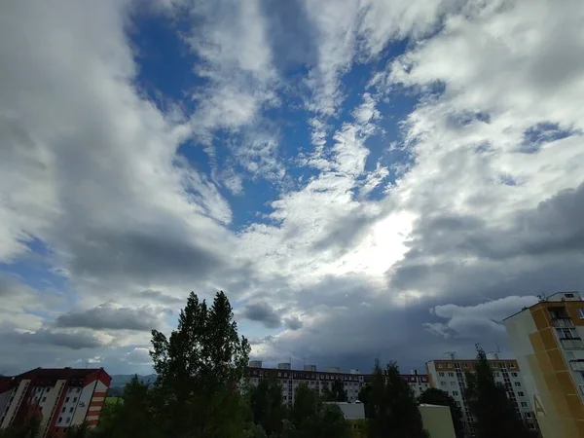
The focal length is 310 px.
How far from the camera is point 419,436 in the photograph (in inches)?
1278

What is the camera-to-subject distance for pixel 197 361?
23.8 meters

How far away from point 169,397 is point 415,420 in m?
25.9

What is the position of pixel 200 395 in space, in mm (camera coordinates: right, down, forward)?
(-6521, 12525, 22047)

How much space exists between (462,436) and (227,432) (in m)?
86.1

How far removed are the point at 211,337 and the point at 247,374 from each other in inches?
158

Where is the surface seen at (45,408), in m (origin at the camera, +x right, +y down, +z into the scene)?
(-58.52, 44.90, 73.75)

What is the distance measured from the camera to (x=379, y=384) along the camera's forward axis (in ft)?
120

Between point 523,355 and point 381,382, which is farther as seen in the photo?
point 523,355

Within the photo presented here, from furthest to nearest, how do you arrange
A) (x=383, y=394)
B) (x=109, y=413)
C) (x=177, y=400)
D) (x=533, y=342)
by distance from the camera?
(x=533, y=342) → (x=383, y=394) → (x=109, y=413) → (x=177, y=400)

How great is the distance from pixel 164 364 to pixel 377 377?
2579 cm

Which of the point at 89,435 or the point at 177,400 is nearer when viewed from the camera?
the point at 177,400

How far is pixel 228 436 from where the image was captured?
68.6 feet

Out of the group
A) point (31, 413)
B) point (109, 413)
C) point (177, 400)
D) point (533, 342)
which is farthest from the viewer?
point (31, 413)

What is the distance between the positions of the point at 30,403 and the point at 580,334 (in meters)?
108

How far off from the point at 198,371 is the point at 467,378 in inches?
1338

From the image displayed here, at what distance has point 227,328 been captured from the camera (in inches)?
997

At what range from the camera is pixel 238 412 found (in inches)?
862

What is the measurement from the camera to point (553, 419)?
39.2 meters

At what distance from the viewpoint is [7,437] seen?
3500 cm

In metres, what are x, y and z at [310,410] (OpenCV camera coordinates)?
(2.78, 29.58, 48.09)

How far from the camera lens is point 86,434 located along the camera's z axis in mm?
36469
